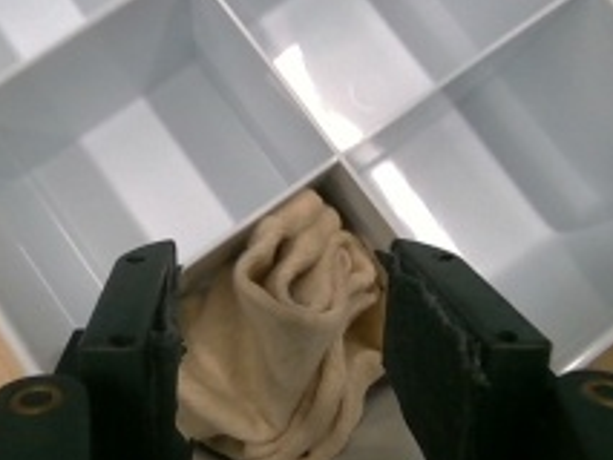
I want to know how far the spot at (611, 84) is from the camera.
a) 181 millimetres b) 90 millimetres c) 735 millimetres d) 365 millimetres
a)
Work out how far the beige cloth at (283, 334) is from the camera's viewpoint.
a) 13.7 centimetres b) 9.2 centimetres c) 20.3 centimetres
a)
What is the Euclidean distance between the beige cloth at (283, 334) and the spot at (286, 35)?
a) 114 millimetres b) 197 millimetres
a)
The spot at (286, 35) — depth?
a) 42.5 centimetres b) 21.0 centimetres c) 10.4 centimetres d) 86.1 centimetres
b)
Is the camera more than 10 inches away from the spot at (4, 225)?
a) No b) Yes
a)
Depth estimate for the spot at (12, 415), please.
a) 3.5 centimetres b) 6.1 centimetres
b)
